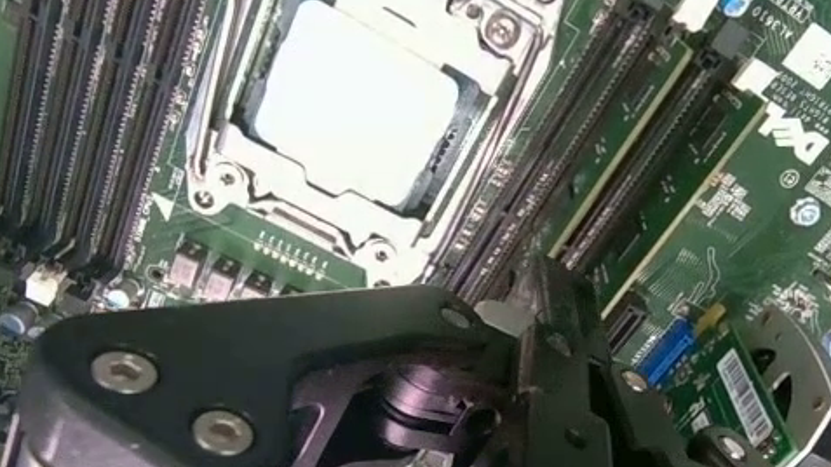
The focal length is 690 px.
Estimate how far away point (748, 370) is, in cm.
17.5
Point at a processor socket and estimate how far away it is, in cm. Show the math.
Pixel: (371, 74)
Edges: (209, 57), (502, 139)
Span in pixels = √((502 - 209)² + (139 - 57)²) = 304 px
Physical span ≈ 7.7 cm
Depth = focal length · physical span / span in pixels = 690 · 7.7 / 304 = 17.5 cm
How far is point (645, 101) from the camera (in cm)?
15.9
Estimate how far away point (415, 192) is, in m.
0.188
